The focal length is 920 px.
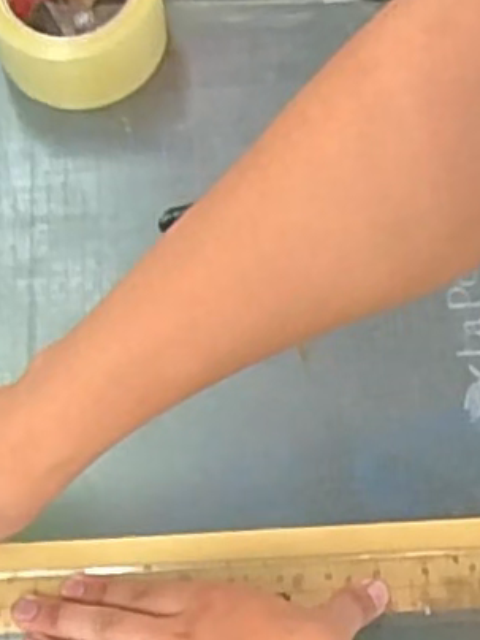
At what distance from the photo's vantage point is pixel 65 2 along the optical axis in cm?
62.1

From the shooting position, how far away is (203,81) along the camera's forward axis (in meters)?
0.597

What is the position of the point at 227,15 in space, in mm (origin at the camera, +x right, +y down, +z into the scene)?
(-8, -193, 627)

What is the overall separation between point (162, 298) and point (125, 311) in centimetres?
2.0

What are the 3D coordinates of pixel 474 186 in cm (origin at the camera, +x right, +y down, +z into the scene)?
(6.9, -3.8, 27.8)

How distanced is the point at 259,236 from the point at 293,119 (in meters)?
0.037

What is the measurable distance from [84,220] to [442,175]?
12.54 inches

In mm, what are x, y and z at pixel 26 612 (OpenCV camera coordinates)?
(-106, 144, 438)

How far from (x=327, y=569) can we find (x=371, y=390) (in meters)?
0.104

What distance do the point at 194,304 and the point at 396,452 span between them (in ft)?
0.713

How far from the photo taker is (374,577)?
465 millimetres

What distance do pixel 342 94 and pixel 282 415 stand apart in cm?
25.2

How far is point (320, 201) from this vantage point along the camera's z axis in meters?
0.289

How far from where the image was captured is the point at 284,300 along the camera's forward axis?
30.9 centimetres

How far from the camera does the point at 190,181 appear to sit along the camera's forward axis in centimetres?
56.0

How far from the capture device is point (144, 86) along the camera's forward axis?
586 mm

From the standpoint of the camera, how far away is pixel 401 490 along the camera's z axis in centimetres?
49.1

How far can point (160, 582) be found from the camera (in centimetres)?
44.0
